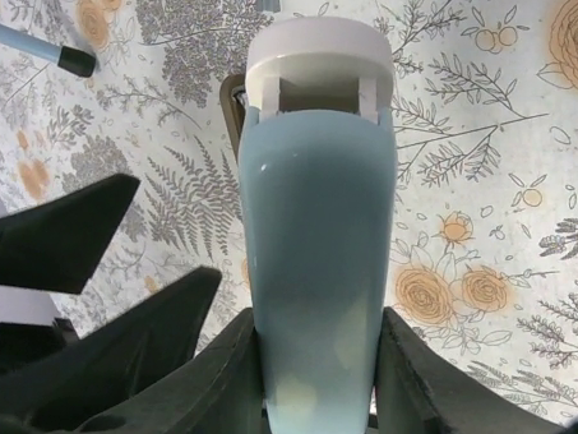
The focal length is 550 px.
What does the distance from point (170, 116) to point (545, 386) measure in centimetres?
31.7

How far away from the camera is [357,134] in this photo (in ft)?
0.308

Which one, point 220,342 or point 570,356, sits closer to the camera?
point 220,342

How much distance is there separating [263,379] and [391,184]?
61 mm

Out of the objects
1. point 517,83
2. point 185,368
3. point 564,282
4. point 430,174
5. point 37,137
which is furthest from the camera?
point 37,137

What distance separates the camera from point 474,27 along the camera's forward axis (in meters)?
0.250

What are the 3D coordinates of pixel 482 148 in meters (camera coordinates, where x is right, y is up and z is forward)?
(0.096, 0.034, 0.270)

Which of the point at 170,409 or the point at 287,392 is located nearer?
the point at 170,409

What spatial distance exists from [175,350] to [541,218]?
0.600ft

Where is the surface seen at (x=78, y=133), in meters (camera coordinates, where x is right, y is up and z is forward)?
(-0.196, 0.077, 0.533)

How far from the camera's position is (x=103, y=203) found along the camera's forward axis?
0.292 meters

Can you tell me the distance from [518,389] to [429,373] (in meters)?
0.258

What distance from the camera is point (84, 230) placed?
0.964 ft

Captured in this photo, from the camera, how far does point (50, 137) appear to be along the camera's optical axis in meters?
0.577

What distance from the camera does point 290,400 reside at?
132mm

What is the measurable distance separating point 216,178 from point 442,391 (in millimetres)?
352

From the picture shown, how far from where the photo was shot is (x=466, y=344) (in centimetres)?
32.5

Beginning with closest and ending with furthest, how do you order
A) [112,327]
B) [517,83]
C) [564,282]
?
[112,327], [517,83], [564,282]

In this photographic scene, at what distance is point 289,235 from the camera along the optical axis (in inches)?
4.15

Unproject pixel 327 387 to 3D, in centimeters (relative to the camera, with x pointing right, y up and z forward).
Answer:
(0.9, -4.1, 12.9)

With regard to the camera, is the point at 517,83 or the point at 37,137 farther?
the point at 37,137

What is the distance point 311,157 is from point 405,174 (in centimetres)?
22.1

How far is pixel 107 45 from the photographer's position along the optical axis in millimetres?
444
